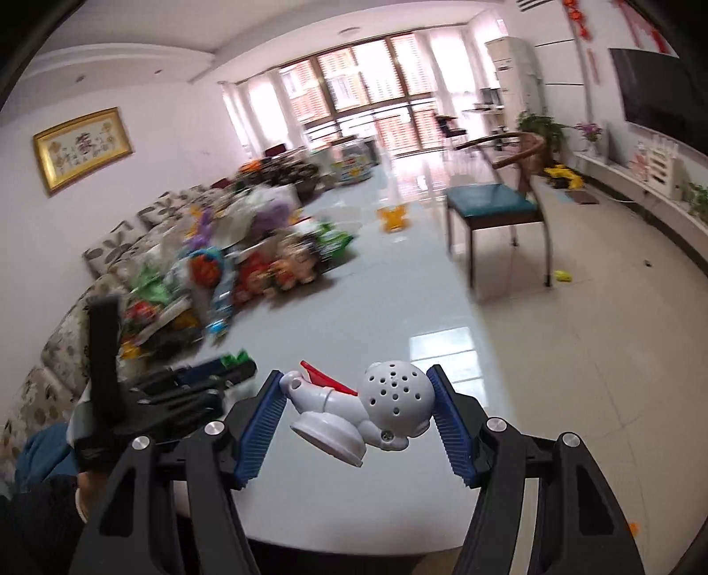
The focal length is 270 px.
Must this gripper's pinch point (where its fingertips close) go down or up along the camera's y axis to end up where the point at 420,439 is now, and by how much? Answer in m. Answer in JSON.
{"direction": "down", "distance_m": 0.055}

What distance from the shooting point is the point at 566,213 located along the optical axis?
164.4cm

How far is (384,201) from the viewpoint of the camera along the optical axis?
0.561 meters

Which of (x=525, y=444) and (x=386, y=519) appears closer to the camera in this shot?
(x=525, y=444)

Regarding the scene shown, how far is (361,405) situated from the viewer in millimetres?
100

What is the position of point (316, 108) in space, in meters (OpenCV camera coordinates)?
(-0.691, -3.378, 3.688)

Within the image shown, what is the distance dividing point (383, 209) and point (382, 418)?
404mm

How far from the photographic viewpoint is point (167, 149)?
1.929 metres

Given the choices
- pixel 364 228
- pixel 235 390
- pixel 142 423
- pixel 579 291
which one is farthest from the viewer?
pixel 579 291

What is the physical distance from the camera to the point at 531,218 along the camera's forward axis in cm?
99.2

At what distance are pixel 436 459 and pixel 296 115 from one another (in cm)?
495.3

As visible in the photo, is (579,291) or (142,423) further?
(579,291)

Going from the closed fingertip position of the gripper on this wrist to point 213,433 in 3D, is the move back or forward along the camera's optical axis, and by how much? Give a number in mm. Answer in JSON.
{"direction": "back", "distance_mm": 62}

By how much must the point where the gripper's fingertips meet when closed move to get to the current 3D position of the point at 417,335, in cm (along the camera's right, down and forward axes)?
(5.5, -1.1, 11.8)

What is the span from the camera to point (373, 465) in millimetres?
165

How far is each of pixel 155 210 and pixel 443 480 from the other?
256.5 cm

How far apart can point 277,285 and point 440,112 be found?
464.2cm

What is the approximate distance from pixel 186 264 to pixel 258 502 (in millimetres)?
356

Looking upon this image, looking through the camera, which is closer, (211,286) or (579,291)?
(211,286)

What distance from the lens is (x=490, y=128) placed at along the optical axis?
3094 millimetres

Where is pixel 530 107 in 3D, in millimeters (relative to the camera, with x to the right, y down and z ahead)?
(1998, -2297, 1997)

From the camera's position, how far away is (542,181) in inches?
87.60

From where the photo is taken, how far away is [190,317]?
37.4 centimetres

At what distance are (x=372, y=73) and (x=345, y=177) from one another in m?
4.287

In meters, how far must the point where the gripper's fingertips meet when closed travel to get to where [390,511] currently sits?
0.096

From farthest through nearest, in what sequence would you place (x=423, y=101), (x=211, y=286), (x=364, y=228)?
(x=423, y=101)
(x=364, y=228)
(x=211, y=286)

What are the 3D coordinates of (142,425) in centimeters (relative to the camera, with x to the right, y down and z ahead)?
(-13.4, 7.4, 11.9)
